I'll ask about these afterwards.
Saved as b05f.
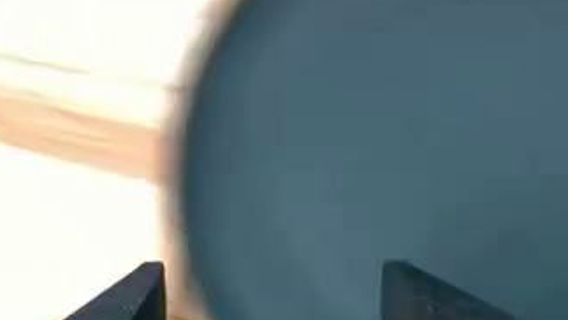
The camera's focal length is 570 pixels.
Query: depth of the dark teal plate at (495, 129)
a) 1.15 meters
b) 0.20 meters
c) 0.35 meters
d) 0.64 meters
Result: b) 0.20 meters
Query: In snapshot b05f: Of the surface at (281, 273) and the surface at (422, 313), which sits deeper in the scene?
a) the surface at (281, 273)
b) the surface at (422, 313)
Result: a) the surface at (281, 273)
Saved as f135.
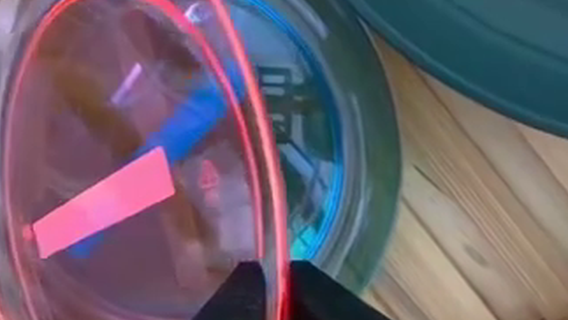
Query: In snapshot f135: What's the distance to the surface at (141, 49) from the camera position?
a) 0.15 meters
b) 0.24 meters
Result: a) 0.15 meters
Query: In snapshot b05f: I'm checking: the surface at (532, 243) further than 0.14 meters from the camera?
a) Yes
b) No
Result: a) Yes
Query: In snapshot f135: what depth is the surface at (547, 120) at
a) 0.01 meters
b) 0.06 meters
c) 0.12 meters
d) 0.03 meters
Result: c) 0.12 meters
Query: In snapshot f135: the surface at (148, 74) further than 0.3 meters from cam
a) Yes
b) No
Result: b) No
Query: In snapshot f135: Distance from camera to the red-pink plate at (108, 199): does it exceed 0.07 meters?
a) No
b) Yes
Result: b) Yes
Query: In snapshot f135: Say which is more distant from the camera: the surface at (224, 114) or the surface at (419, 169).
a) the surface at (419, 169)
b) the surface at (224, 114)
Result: a) the surface at (419, 169)
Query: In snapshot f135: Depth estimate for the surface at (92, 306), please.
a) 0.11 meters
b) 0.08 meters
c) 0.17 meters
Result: c) 0.17 meters
